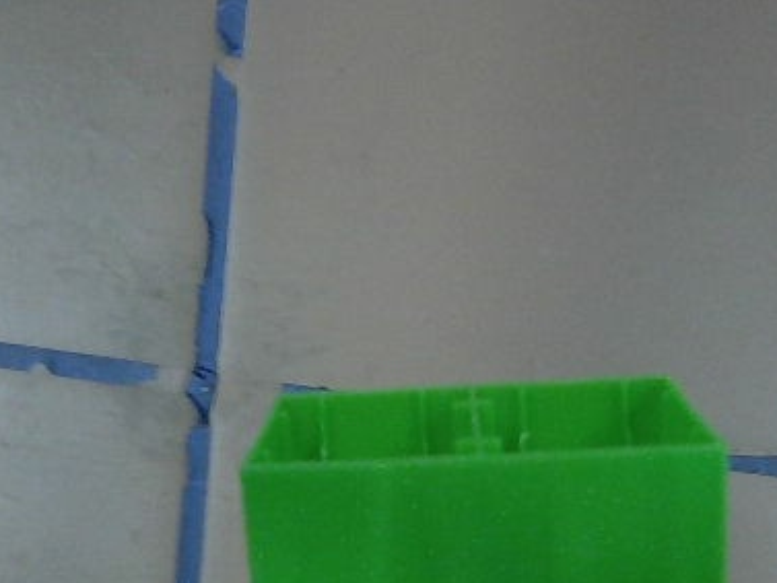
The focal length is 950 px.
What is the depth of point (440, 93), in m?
0.328
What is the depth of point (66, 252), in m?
0.345
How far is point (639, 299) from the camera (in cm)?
33.9
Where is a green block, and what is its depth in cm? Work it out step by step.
Pixel: (485, 551)
Edge pixels: (252, 582), (726, 582)
Span in pixels = 726 − 252 = 474 px
Actual span ≈ 6.2 cm
Distance from the camera = focal length × actual span / span in pixels = 950 × 6.2 / 474 = 12.4 cm
